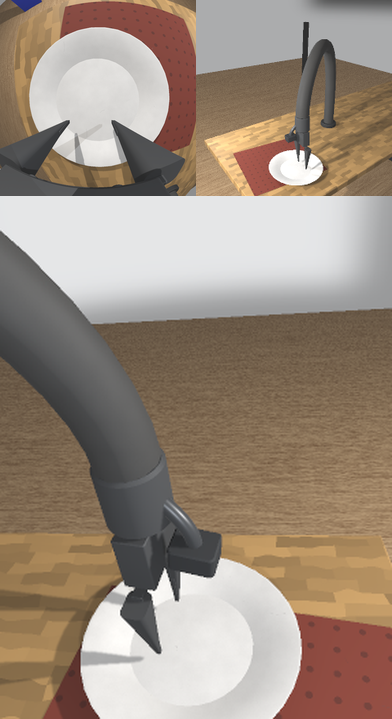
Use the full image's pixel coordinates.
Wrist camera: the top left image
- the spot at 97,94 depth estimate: 0.143 m
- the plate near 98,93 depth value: 0.143 m
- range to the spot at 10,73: 1.064 m
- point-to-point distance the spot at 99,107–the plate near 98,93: 0.020 m
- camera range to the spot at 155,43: 0.131 m
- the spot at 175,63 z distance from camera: 0.132 m
